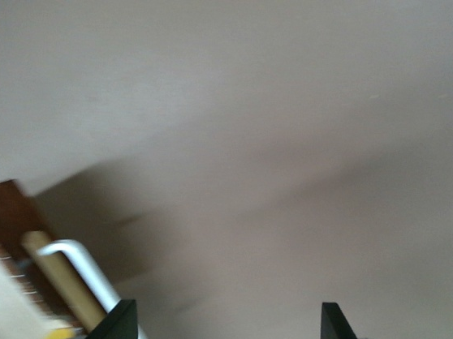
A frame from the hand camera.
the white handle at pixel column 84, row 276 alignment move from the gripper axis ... Left by 17.6cm; down by 5.2cm
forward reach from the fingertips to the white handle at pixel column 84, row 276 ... 18.2cm
